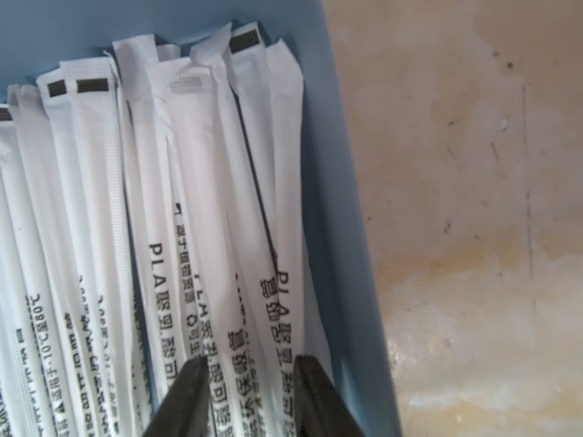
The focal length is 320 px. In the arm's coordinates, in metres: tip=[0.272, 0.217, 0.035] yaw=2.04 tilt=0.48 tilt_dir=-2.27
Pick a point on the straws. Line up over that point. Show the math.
Straws: at (84, 243)
Going straight down, the gripper lands at: (257, 355)
Error right in the image: about -0.068 m
Error up in the image: about 0.036 m
Image right, in the arm's axes = (cos(yaw), sin(yaw)) = (cos(2.04), sin(2.04)) = (-0.452, 0.892)
Image up, in the arm's axes = (-sin(yaw), cos(yaw)) = (-0.892, -0.452)
Move = error right * image right + error up * image up = -0.068 * (-0.452, 0.892) + 0.036 * (-0.892, -0.452) = (-0.001, -0.077) m
Target = tip + move = (0.272, 0.217) + (-0.001, -0.077) = (0.271, 0.140) m
Distance to move = sqrt((-0.001)^2 + (-0.077)^2) = 0.077 m
Lined up before the move (within 0.02 m)? 0.077 >= 0.02, so no
